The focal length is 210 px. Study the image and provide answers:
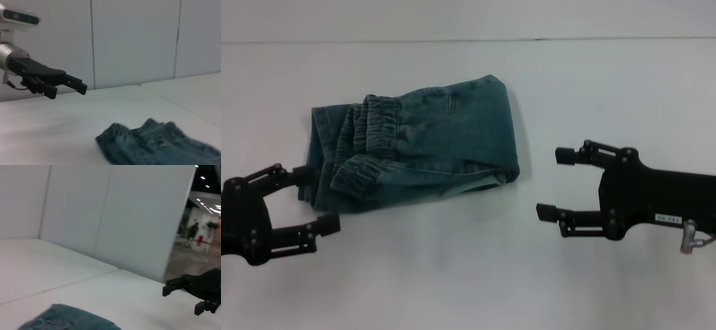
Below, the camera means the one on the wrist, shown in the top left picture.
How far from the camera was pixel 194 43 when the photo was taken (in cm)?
94.0

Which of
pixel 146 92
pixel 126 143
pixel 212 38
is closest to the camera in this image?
pixel 126 143

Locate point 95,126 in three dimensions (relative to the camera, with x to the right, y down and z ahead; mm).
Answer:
(-39, 114, 543)

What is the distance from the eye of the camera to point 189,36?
3.024ft

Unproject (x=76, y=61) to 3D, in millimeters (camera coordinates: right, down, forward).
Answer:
(-124, -77, 789)

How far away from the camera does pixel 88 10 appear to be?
0.747 m

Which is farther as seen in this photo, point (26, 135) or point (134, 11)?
point (134, 11)

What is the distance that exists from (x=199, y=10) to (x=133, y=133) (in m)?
0.675

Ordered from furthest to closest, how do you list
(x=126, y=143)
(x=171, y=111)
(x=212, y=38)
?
(x=212, y=38), (x=171, y=111), (x=126, y=143)

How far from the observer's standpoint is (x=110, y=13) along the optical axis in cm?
78.0

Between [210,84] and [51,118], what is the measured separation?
0.630m

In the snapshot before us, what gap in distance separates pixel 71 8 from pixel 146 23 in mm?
294

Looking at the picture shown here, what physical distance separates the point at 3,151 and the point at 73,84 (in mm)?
202

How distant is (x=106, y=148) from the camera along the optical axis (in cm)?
43.8

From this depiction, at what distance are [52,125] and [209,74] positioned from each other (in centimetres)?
77.5

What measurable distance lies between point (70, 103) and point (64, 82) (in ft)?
0.875

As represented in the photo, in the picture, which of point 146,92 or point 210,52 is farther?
point 210,52

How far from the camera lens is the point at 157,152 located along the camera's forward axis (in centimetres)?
42.7

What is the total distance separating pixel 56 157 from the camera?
0.426 m

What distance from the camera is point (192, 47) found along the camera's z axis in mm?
943

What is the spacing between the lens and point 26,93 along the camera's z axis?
30.12 inches

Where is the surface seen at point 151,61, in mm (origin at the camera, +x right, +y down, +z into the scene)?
(173, -88, 898)

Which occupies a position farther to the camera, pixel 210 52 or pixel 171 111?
pixel 210 52
